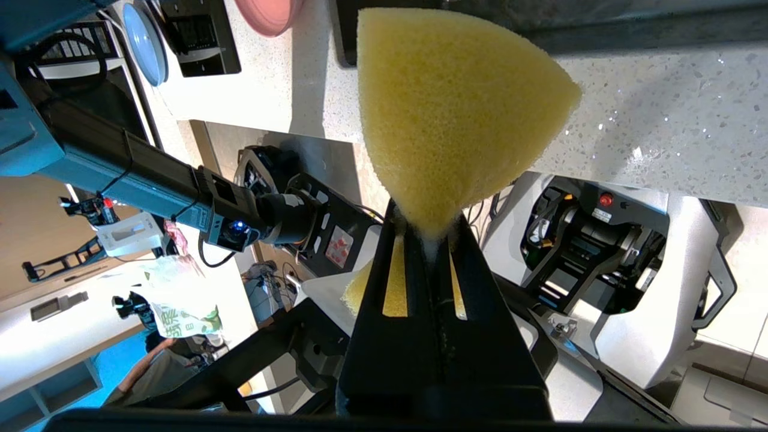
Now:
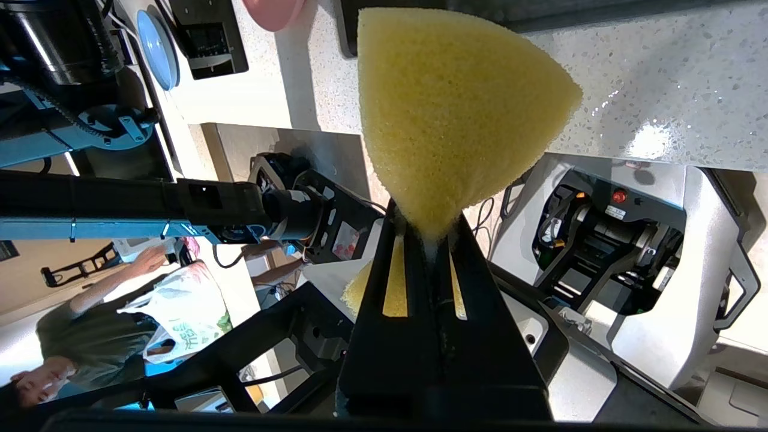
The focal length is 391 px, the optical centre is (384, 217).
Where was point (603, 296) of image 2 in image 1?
[588, 295]
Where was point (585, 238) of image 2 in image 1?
[572, 239]
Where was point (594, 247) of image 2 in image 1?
[580, 248]
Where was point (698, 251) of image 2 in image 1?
[679, 254]
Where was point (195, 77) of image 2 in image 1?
[185, 74]
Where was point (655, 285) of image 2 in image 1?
[638, 286]
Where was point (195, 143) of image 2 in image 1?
[183, 139]
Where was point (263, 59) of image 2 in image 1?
[257, 62]
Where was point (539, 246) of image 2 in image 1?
[527, 246]
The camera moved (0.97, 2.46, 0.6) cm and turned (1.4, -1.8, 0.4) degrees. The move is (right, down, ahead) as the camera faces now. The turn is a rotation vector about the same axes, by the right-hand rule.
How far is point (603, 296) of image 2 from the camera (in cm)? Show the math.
Same point in image 1: (588, 295)
Lens distortion: small
With the camera's turn undone = (588, 295) rotated by (-1.4, 1.8, -0.4) degrees = (606, 305)
Shift in y = 305 - 296 = 9 px, too small to triangulate
Depth by eye ≈ 108.5 cm
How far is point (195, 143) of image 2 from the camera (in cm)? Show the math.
Same point in image 1: (183, 139)
Lens distortion: small
With the camera's turn undone = (183, 139) rotated by (-1.4, 1.8, -0.4) degrees = (199, 151)
Shift in y = 151 - 143 = 8 px, too small to triangulate
Depth by eye ≈ 117.7 cm
